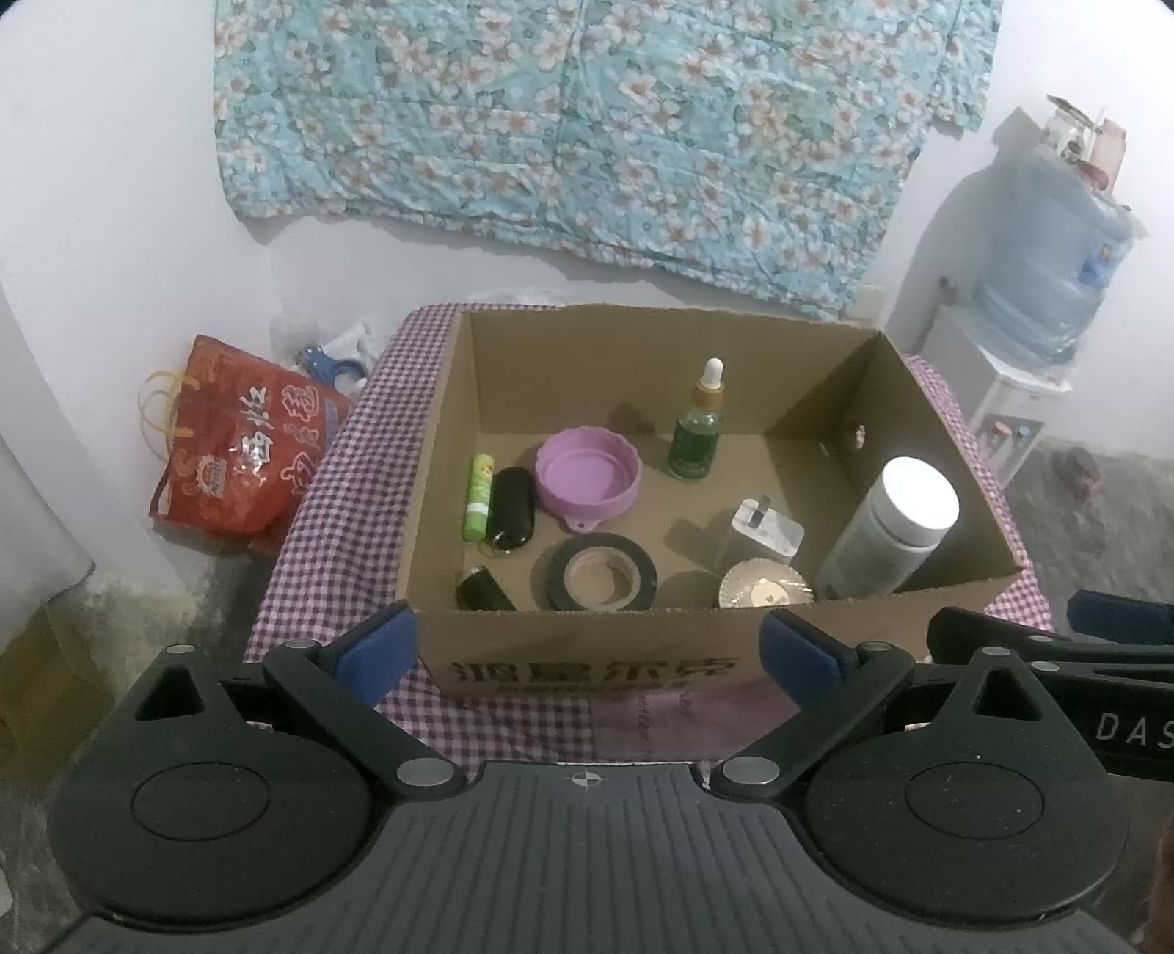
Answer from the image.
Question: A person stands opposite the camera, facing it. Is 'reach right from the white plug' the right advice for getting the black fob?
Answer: yes

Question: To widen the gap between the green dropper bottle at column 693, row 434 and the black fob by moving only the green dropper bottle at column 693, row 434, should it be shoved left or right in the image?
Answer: right

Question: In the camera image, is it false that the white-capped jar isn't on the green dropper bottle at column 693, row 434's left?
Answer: no

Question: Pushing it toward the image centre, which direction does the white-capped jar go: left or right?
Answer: left

